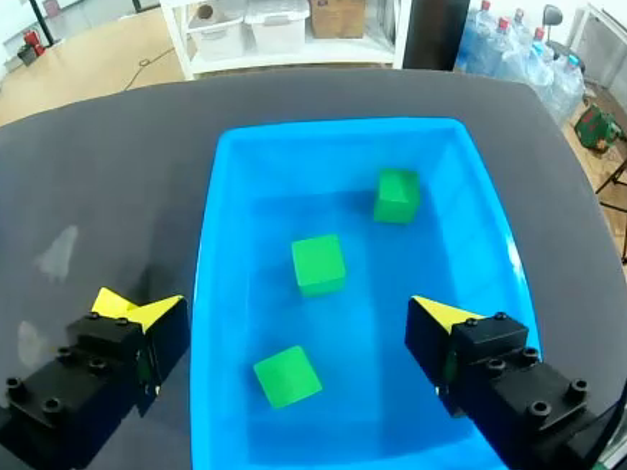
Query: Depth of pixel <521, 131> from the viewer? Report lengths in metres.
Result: Approx. 0.275 metres
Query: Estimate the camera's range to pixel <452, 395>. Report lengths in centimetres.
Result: Approx. 7.6 centimetres
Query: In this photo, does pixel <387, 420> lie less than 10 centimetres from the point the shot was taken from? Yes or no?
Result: No
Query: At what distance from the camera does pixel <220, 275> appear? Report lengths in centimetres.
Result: Approx. 16.2 centimetres
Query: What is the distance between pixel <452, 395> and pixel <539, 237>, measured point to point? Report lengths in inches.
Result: Approx. 8.7 inches
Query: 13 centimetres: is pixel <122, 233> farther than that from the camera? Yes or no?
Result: Yes
